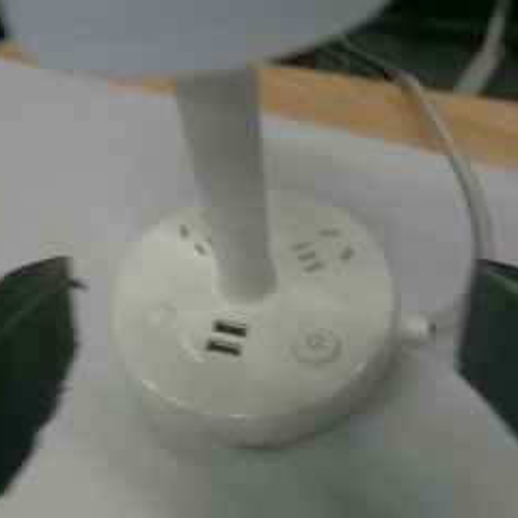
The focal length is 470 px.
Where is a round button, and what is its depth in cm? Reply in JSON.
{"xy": [316, 344], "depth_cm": 16.8}
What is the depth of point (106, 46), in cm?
8.2
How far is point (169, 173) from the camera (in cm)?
29.3
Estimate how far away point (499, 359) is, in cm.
8.3
